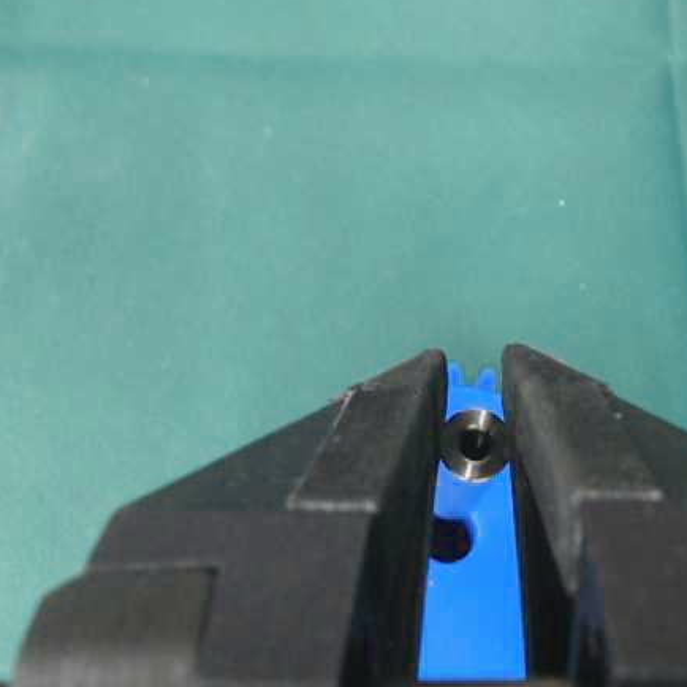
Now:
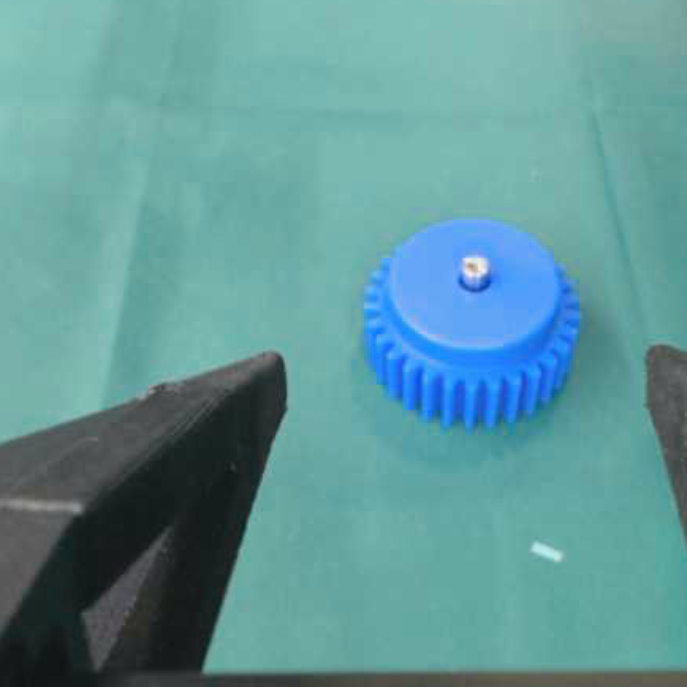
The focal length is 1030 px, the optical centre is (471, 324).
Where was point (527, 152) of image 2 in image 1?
[545, 108]
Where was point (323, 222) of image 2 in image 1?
[187, 271]
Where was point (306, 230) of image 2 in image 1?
[156, 290]
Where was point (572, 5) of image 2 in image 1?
out of view
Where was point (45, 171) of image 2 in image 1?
out of view
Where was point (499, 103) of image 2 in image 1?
out of view
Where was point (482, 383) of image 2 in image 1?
out of view
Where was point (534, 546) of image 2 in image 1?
out of view
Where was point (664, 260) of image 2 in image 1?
out of view
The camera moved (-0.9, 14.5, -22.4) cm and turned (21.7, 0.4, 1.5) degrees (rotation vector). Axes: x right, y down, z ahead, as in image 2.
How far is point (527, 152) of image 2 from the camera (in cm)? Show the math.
Match in image 1: (545, 108)
Lens distortion: small
Without the rotation = (545, 108) rotated by (-21.7, -0.4, -1.5) degrees = (537, 501)
Disparity in y = 501 - 152 = 349 px
Pixels from centre = 501 - 324 = 177 px
Depth = (focal length * move down - pixels from centre * move ahead) / disparity = (1030 * 14.5 - 177 * (-22.4)) / 349 = (14935 - (-3964.8)) / 349 = 18899.8 / 349 = 54.2 cm
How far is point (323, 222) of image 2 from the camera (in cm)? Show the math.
Match in image 1: (187, 271)
Lens distortion: small
Without the rotation = (187, 271) rotated by (-21.7, -0.4, -1.5) degrees = (167, 682)
Disparity in y = 682 - 222 = 460 px
Pixels from centre = 682 - 324 = 358 px
Depth = (focal length * move down - pixels from centre * move ahead) / disparity = (1030 * 14.5 - 358 * (-22.4)) / 460 = (14935 - (-8019.2)) / 460 = 22954.2 / 460 = 49.9 cm
